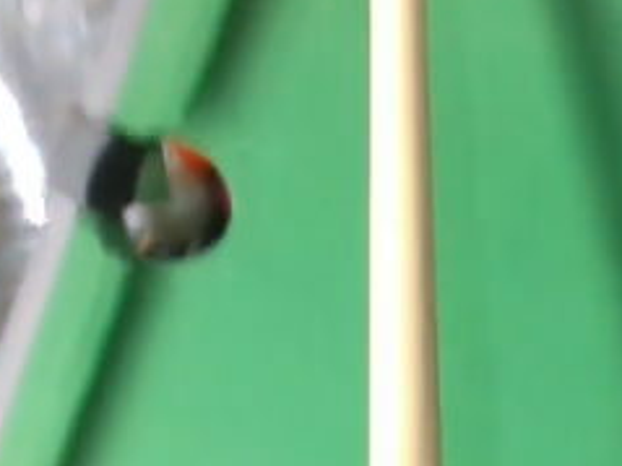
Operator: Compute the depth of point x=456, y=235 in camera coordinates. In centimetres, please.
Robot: 32.5 centimetres
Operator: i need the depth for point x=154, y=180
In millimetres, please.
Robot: 360 millimetres
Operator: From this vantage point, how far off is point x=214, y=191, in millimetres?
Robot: 372 millimetres
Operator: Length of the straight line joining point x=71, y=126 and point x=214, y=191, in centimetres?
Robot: 5.3 centimetres
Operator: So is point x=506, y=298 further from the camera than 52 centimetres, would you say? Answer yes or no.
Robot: no
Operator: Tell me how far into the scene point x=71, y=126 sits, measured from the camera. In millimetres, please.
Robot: 337 millimetres
